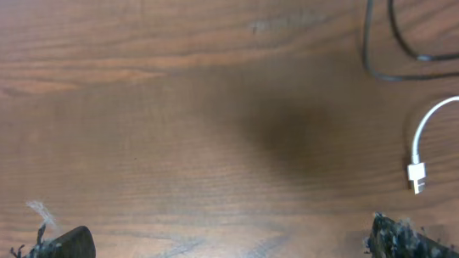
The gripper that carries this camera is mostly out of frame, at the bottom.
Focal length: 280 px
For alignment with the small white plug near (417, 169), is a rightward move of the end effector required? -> Yes.
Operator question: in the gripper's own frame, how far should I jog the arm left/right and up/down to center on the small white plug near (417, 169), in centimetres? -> It's 17.5cm right and 4.6cm down.
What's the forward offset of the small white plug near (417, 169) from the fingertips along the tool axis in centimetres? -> Around 14.9cm forward.
